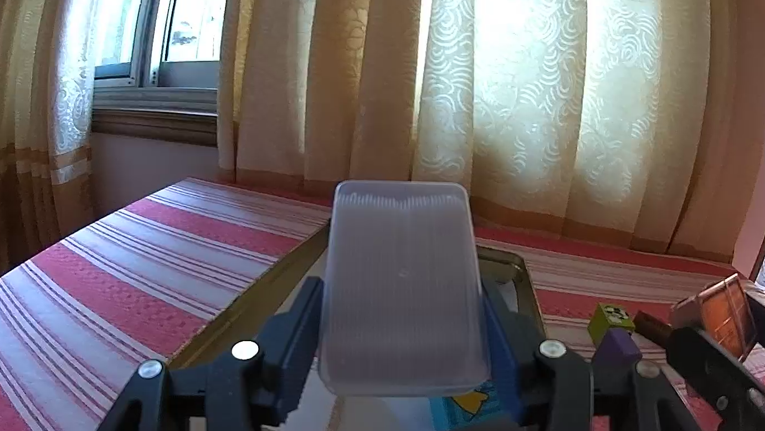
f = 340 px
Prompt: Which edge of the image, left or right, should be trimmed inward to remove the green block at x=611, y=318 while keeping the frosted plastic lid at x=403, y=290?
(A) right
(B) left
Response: A

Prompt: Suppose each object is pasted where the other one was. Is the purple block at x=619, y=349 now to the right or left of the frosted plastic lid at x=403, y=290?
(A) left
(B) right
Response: A

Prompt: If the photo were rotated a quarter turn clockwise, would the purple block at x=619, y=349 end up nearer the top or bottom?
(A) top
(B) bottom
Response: B

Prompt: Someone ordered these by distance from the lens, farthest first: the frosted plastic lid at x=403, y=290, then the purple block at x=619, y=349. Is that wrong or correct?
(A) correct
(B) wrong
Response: B

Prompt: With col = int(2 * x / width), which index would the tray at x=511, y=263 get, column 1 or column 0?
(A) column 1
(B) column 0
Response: A

